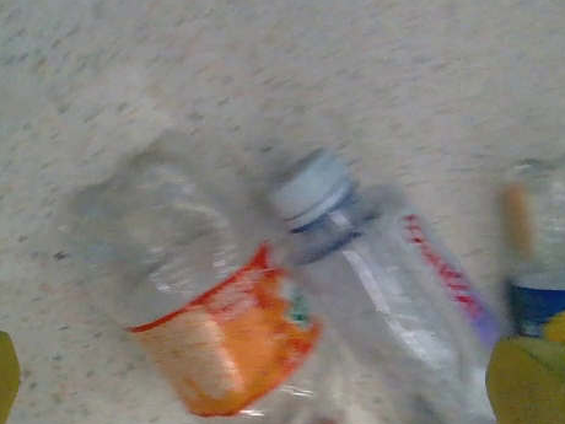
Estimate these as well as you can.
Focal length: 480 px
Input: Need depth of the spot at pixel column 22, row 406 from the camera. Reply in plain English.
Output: Relative to the camera, the spot at pixel column 22, row 406 sits at a depth of 17.1 cm.
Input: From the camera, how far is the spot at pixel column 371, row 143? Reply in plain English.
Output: The z-distance from the camera to the spot at pixel column 371, row 143 is 24.2 cm.
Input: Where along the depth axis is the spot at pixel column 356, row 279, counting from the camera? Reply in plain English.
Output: Looking through the camera, the spot at pixel column 356, row 279 is about 18.7 cm away.
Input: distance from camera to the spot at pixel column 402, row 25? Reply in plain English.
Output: The depth of the spot at pixel column 402, row 25 is 25.5 cm.
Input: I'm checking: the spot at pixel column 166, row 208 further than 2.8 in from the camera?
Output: yes
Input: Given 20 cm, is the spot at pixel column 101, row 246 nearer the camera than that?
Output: yes
